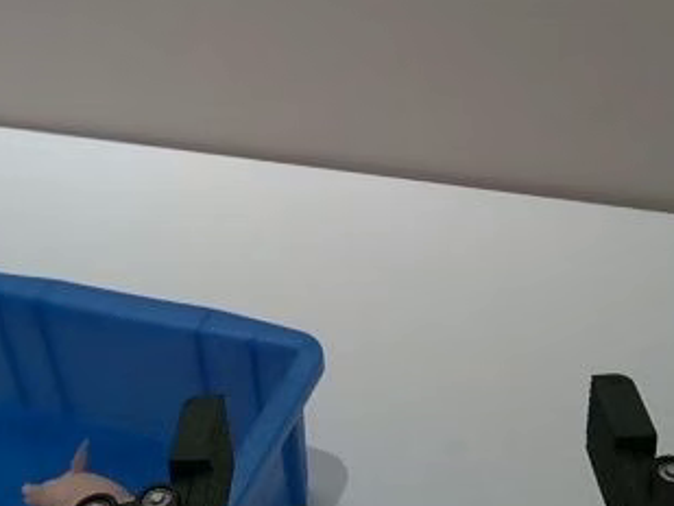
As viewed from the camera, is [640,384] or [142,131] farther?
[142,131]

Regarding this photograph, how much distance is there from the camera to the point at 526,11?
48.6 centimetres

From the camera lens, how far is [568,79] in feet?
1.646

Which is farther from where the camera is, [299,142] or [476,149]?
[299,142]

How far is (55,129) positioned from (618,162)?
40.6 centimetres

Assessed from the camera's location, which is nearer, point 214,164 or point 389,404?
point 389,404

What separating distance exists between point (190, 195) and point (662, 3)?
1.016 ft

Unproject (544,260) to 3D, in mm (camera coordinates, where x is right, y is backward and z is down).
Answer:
(118, -484, 4)

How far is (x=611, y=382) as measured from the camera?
0.163 meters

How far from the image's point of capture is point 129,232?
0.529 metres

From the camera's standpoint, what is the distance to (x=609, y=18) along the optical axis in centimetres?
47.3

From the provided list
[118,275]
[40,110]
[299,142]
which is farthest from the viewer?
[40,110]

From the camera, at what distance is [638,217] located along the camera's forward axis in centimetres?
51.3

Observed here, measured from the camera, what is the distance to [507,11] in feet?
1.609

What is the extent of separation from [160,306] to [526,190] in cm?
28.5

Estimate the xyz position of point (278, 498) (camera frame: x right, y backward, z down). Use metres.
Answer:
(-0.021, -0.329, 0.091)

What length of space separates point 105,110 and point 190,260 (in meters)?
0.182

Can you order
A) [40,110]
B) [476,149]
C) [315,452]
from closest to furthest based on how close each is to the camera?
[315,452] → [476,149] → [40,110]

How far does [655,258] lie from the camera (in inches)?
18.89

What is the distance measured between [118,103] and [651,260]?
37.8cm

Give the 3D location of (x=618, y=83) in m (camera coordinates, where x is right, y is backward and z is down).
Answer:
(0.166, -0.493, -0.100)

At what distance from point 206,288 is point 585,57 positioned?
256mm

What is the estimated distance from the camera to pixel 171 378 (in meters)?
0.360
